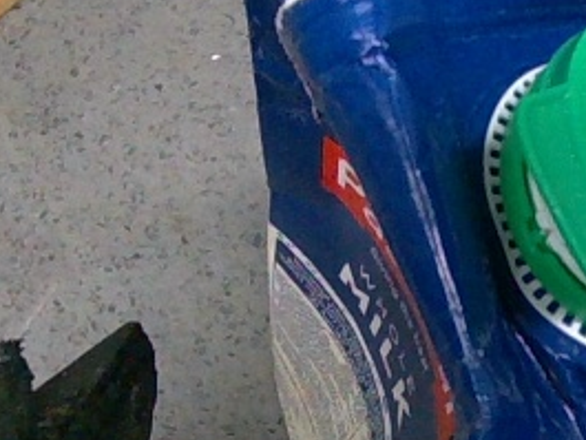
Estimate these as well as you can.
Depth comparison of pixel 164,334 and pixel 474,217: the farther is pixel 164,334.
Depth comparison of pixel 301,396 and pixel 522,228: the farther is pixel 301,396.
Depth comparison of pixel 149,14 and pixel 536,273: the farther is pixel 149,14.
Measured point to point, pixel 164,334 and pixel 474,217 are 207mm apart.
